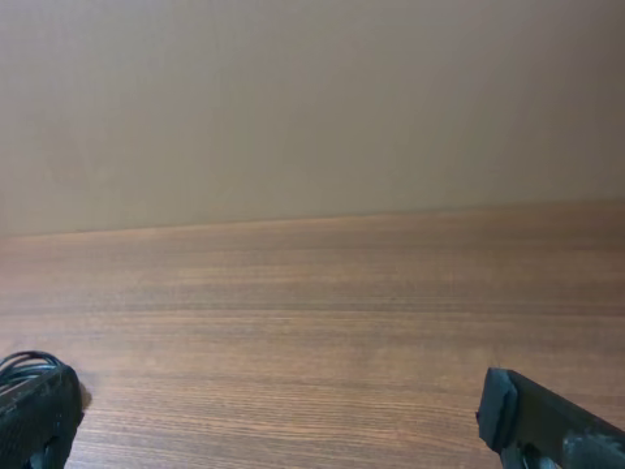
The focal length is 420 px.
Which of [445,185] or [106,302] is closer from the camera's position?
[106,302]

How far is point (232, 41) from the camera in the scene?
54.3 cm

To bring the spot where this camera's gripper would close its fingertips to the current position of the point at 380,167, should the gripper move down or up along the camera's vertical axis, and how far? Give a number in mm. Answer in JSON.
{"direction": "up", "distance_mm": 129}

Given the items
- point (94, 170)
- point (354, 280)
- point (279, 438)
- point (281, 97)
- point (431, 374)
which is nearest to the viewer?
point (279, 438)

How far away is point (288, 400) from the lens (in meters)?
0.330

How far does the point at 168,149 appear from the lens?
625 mm

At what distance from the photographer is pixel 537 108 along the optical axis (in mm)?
538

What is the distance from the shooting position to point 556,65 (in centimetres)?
51.3

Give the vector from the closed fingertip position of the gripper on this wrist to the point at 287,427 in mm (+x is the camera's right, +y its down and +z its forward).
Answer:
(-13, 106, 212)

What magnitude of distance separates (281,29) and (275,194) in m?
0.227

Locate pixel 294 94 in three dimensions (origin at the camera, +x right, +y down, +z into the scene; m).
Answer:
(-0.024, -0.188, 0.564)

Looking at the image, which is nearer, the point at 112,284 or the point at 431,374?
the point at 431,374

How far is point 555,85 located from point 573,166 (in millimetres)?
110

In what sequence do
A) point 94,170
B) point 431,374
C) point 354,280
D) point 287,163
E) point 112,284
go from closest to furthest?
point 431,374 < point 354,280 < point 112,284 < point 287,163 < point 94,170

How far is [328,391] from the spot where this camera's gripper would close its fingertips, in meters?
0.257

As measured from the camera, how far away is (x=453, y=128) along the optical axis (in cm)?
56.1

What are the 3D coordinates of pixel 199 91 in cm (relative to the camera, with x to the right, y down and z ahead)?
(-15.7, -19.9, 57.8)

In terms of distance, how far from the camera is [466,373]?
0.337 m

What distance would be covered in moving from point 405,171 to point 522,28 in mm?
213

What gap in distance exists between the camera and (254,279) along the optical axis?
50.0 cm

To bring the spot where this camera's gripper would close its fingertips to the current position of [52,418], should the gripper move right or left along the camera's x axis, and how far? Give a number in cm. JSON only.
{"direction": "left", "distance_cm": 4.6}

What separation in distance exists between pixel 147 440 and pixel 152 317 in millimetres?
168

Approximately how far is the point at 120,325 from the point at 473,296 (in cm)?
37.0

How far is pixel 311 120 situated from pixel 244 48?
128 millimetres

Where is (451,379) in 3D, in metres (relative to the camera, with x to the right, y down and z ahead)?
(0.106, 0.112, 0.331)

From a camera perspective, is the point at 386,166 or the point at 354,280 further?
the point at 386,166

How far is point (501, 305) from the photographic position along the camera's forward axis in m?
0.407
